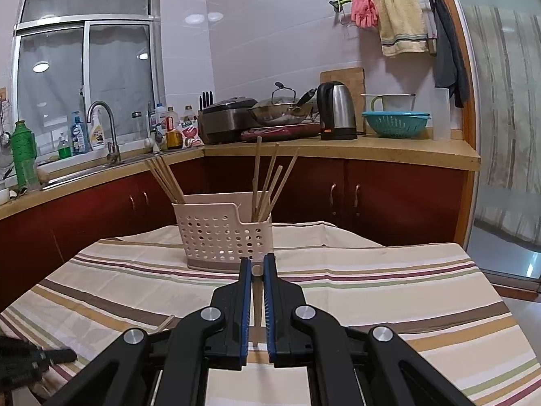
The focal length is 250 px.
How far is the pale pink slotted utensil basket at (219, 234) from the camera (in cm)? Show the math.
Real size ≈ 15.6 cm
Edge pixels: (221, 193), (225, 271)
Apparent size = sqrt((225 - 221)^2 + (271 - 193)^2) = 78 px
Distance from the camera = focal length * real size / apparent size = 250 * 15.6 / 78 = 50.0 cm
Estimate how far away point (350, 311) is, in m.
0.333
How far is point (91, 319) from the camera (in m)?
0.342
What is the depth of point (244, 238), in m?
0.451
